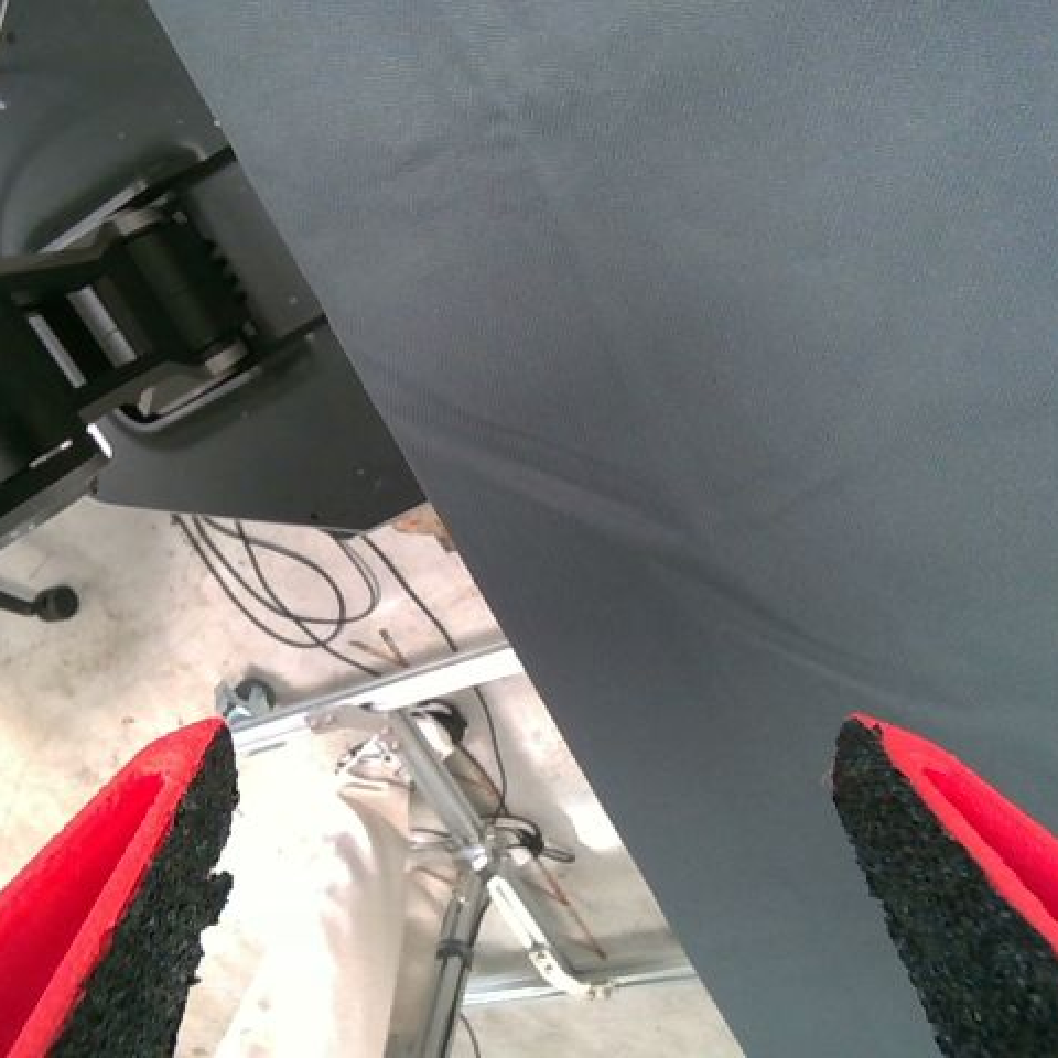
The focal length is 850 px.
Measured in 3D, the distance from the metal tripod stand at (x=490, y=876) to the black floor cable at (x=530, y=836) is 5 in.
